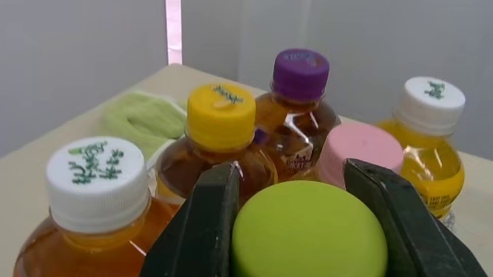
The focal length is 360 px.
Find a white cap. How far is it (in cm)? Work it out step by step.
Pixel: (98, 179)
Edge pixels: (92, 137), (102, 232)
Size in the image = sqrt((102 - 92)^2 + (232 - 137)^2) = 96 px
Physical size ≈ 3.2 cm
Distance from the camera = focal length * physical size / size in the image = 360 * 3.2 / 96 = 12.0 cm
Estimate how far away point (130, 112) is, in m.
0.595
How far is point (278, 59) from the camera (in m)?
0.193
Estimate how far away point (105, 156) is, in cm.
11.9
